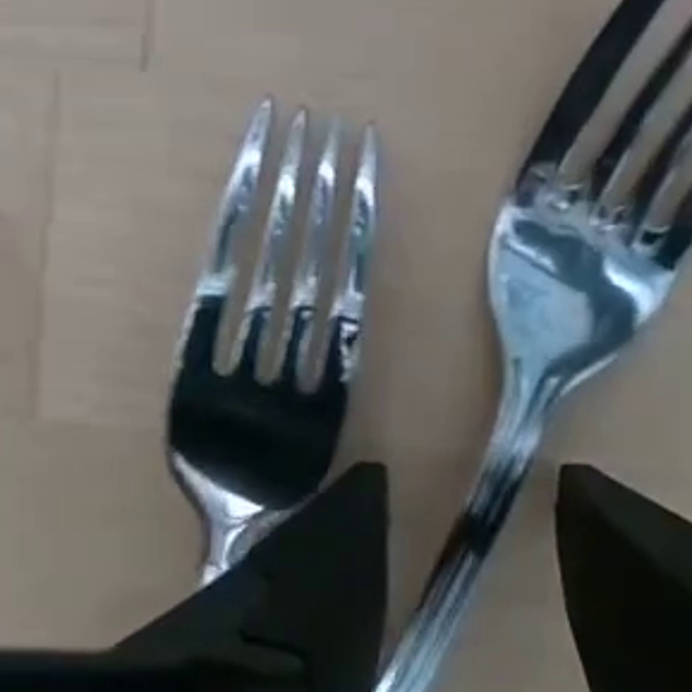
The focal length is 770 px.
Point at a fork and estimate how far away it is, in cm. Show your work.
Pixel: (255, 417)
Endpoints: (185, 327), (355, 372)
Size in pixels = √((355 - 185)² + (372 - 327)²) = 176 px
Physical size ≈ 2.1 cm
Distance from the camera = focal length · physical size / size in pixels = 770 · 2.1 / 176 = 9.2 cm
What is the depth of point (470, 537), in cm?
10.1
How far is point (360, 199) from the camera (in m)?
0.10
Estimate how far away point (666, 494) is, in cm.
10.5
